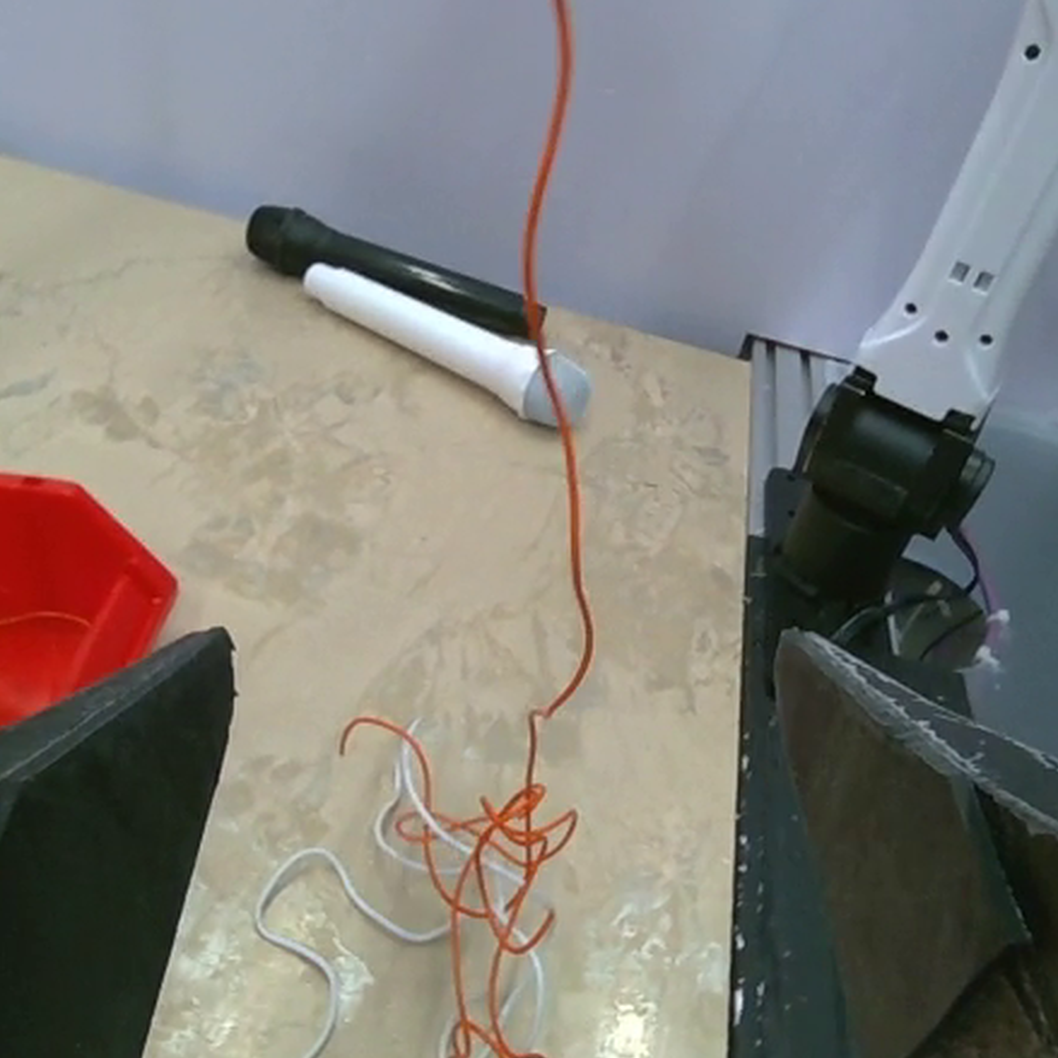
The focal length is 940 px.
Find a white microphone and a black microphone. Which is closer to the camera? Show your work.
White microphone: at (497, 362), depth ≈ 62.0 cm
Black microphone: at (287, 239), depth ≈ 69.7 cm
Depths: 62.0 < 69.7
Closer to the camera: white microphone
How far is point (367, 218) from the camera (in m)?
0.79
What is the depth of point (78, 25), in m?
0.74
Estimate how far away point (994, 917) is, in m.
0.08
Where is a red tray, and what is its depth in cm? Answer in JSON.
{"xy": [3, 584], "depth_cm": 40.7}
